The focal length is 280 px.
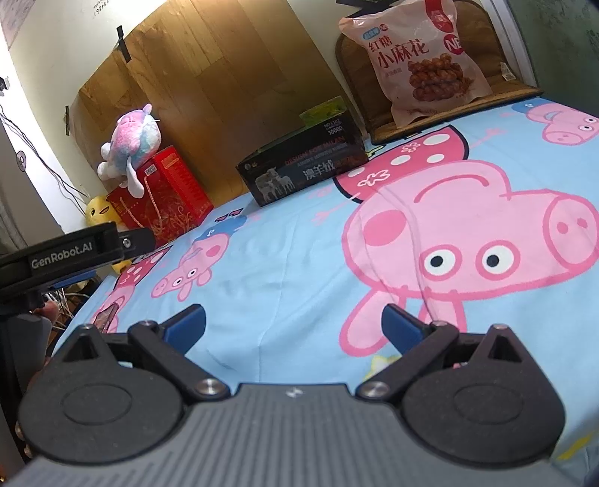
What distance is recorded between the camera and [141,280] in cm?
50.8

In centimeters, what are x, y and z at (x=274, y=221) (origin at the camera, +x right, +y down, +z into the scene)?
(-2.3, -2.4, 38.4)

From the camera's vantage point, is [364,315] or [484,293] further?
[364,315]

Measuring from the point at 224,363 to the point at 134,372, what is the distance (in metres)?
0.168

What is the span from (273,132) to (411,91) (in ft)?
1.014

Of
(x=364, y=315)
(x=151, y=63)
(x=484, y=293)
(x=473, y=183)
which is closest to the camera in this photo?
(x=484, y=293)

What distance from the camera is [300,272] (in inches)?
10.10

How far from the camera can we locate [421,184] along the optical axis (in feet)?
0.865

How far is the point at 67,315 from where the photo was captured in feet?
2.105

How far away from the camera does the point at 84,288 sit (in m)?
0.715

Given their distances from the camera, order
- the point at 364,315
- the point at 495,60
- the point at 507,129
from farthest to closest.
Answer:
the point at 495,60, the point at 507,129, the point at 364,315

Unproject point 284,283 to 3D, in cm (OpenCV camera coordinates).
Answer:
(-0.7, 4.0, 25.7)

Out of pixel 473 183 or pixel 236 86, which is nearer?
pixel 473 183

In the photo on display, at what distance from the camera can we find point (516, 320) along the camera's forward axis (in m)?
0.111

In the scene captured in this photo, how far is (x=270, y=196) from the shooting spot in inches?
18.25

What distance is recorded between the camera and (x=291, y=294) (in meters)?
0.237

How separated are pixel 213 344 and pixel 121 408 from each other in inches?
8.02

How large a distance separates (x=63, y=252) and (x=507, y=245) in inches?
10.19

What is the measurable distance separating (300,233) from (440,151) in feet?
0.674

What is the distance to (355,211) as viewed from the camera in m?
0.290

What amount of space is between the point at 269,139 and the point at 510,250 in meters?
0.551

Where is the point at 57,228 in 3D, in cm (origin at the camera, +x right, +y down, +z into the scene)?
(-79.6, -3.9, 69.8)

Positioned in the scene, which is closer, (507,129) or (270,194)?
(507,129)
